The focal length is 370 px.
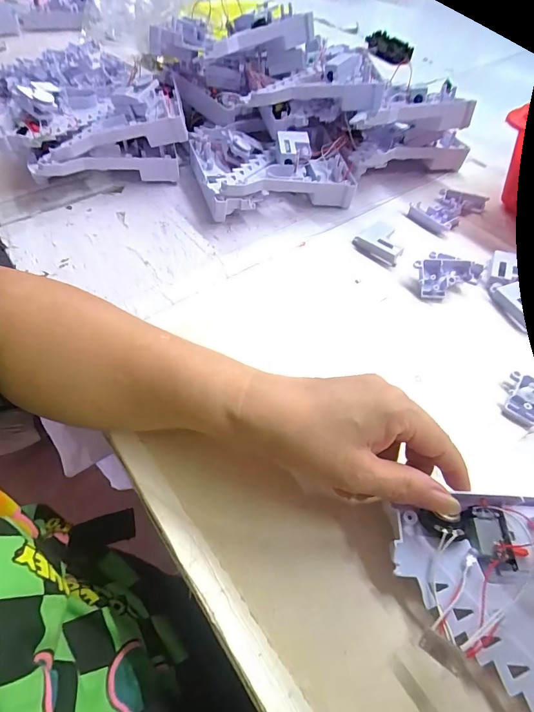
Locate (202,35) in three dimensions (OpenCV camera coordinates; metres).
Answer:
(-0.082, -0.408, 0.470)

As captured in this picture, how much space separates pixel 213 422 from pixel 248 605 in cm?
10.1

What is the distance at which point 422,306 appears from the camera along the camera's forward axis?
34.0 cm

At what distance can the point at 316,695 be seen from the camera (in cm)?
18.0

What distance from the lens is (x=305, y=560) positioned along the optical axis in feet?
0.708

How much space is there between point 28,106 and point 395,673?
2.004ft

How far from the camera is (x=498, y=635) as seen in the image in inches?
7.21

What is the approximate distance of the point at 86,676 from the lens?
0.217 metres

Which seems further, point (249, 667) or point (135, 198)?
point (135, 198)

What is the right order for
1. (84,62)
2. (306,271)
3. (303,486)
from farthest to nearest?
(84,62) → (306,271) → (303,486)

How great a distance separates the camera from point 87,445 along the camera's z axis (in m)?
0.654

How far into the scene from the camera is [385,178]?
0.467m

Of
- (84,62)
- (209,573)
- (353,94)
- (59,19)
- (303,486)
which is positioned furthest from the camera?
(59,19)

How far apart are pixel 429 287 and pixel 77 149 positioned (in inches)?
15.53

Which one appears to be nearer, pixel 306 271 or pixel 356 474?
pixel 356 474

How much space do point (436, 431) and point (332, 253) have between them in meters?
0.228

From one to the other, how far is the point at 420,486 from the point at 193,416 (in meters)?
0.130

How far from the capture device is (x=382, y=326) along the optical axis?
0.334 metres

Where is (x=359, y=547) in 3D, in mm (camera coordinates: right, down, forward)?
(55, 114, 219)

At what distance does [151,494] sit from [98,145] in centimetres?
38.9

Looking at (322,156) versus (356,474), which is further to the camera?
(322,156)

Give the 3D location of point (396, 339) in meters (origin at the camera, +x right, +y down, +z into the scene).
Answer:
(0.112, -0.014, 0.322)

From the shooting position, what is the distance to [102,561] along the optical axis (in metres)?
0.300
